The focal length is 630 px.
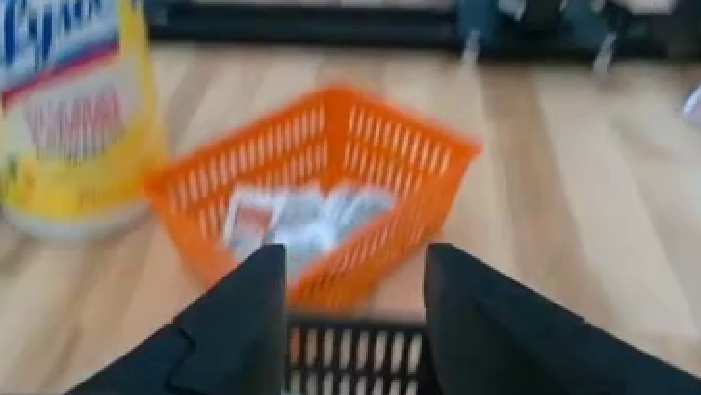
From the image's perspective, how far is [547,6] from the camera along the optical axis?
0.53 m

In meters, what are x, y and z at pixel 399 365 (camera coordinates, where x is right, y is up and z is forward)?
(0.020, -0.069, 0.263)

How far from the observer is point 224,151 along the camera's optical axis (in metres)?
0.35

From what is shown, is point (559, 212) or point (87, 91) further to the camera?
point (559, 212)

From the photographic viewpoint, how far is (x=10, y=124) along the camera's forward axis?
1.020ft

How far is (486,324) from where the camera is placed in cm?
8.1

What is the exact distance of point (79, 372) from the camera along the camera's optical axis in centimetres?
29.6

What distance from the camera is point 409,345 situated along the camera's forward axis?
25.7 centimetres

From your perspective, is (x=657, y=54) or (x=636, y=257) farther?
(x=657, y=54)

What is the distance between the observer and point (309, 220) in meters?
0.36

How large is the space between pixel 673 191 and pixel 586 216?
66 mm

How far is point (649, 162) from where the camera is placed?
1.429ft

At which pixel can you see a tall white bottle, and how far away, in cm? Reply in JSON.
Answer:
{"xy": [39, 27], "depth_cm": 28.6}

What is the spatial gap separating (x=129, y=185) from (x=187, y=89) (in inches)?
6.82

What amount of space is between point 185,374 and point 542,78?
1.689 feet

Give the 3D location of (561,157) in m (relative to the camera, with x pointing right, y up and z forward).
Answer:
(0.144, 0.028, 0.439)

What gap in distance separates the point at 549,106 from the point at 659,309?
0.20 m

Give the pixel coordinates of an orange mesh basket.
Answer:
[318, 191]

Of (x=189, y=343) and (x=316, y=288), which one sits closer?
(x=189, y=343)
